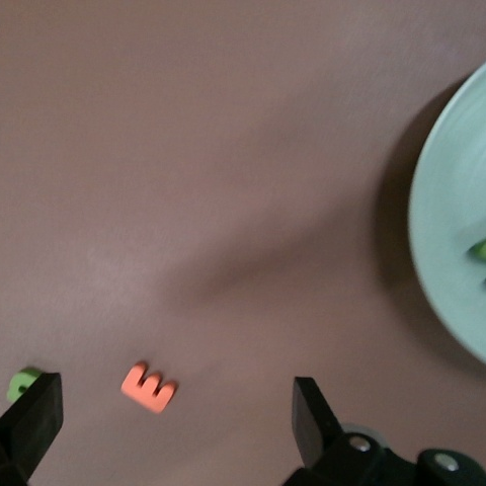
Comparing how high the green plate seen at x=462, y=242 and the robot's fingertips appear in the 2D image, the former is higher.
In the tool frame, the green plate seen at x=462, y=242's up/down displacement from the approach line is 0.059 meters up.
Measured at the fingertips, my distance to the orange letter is 0.097 meters.
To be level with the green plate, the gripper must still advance 0.069 meters.
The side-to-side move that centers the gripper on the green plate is 0.162 meters right.
